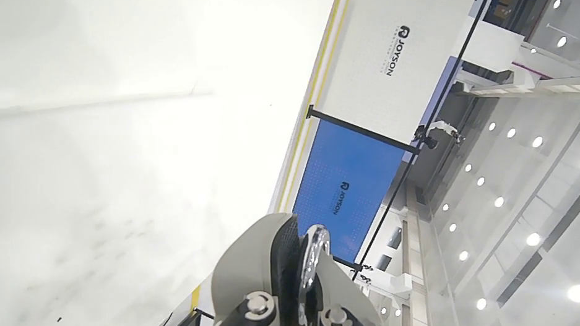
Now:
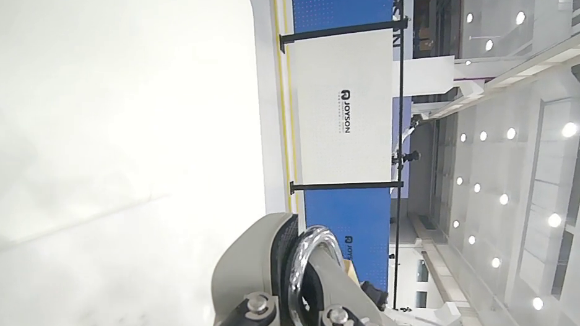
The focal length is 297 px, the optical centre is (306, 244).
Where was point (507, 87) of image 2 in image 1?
[557, 94]
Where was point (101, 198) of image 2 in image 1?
[143, 80]
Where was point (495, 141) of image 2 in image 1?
[519, 143]
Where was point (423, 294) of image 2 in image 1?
[387, 259]
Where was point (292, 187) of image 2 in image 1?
[310, 111]
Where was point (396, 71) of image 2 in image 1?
[466, 29]
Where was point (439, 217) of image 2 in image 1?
[433, 195]
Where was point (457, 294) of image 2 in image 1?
[417, 270]
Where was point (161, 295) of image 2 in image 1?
[171, 204]
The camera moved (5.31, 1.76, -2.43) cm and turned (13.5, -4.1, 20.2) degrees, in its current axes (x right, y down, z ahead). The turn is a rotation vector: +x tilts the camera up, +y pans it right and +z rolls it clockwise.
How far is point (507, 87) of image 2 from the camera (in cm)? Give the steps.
Match in image 1: (557, 94)
Lens distortion: too large to triangulate
Estimated depth ≈ 533.1 cm
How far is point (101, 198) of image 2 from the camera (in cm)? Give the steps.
Match in image 1: (143, 80)
Lens distortion: too large to triangulate
Estimated depth ≈ 24.3 cm
